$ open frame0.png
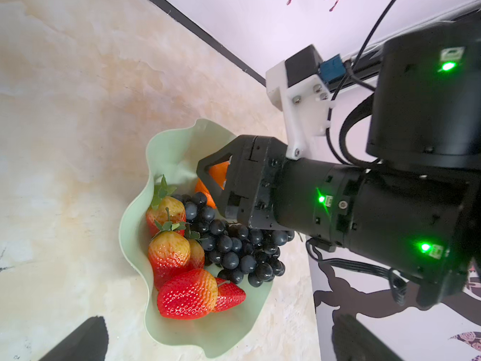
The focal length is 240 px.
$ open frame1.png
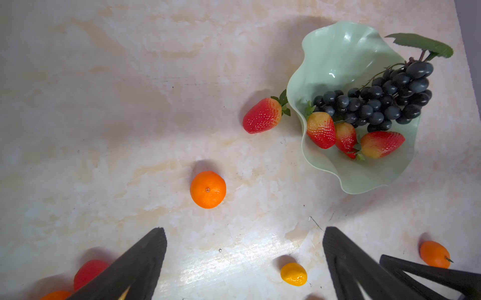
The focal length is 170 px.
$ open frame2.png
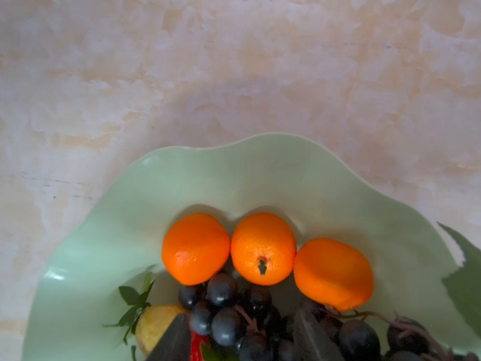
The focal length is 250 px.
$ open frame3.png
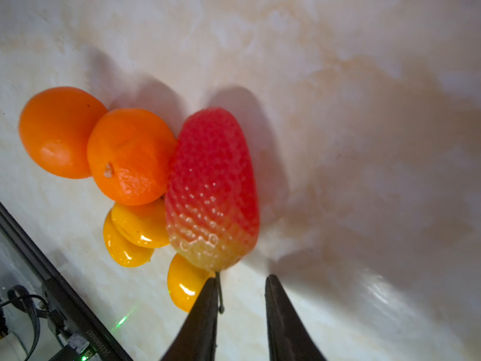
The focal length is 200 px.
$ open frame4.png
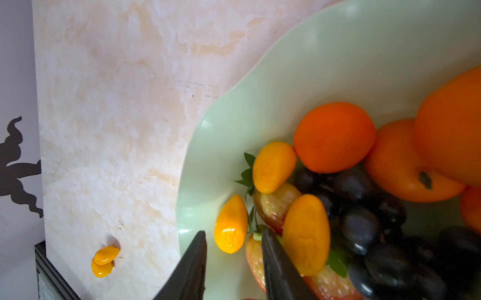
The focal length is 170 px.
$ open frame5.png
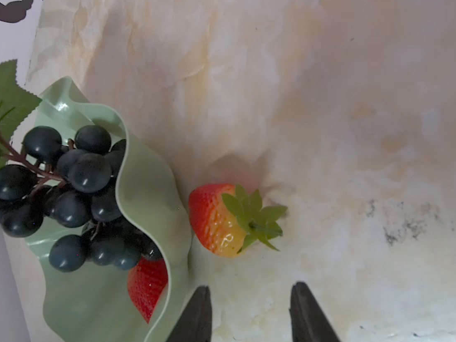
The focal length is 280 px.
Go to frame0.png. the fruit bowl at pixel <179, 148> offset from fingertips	Left 1.5 inches, up 0.5 inches, forward 7.4 inches
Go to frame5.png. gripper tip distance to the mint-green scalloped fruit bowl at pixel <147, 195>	3.7 inches
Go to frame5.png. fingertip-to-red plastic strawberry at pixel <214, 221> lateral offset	Left 0.7 inches
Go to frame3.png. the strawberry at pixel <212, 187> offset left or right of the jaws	Left 0.4 inches
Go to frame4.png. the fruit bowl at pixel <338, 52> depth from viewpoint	3.0 inches
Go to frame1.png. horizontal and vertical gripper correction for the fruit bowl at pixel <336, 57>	Right 6.0 inches, up 3.2 inches
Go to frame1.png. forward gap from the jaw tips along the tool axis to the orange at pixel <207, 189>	3.7 inches
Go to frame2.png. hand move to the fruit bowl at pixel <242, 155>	Right 0.1 inches, up 1.6 inches, forward 2.3 inches
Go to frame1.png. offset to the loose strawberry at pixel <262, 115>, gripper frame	Right 1.2 inches, up 0.6 inches, forward 6.3 inches
